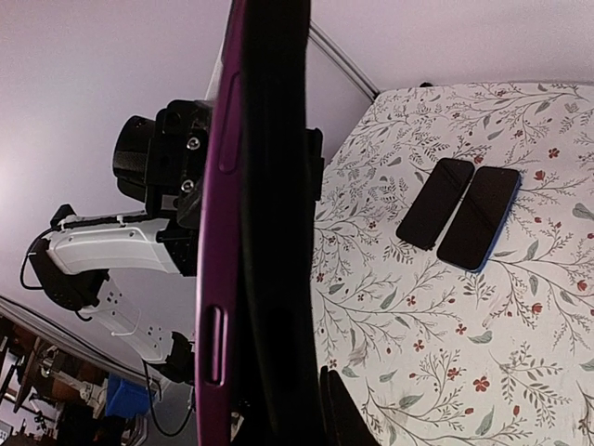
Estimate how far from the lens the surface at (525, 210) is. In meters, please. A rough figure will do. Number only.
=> 0.31
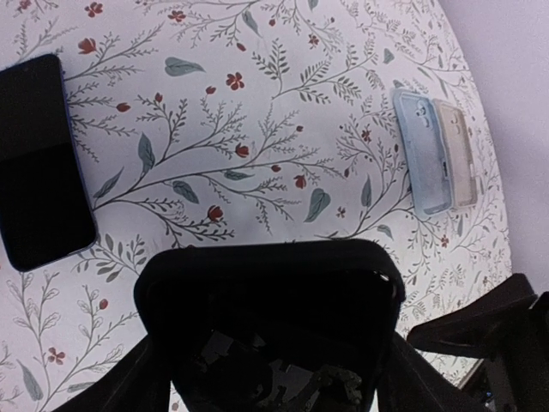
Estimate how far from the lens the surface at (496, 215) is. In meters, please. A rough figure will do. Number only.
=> 0.42
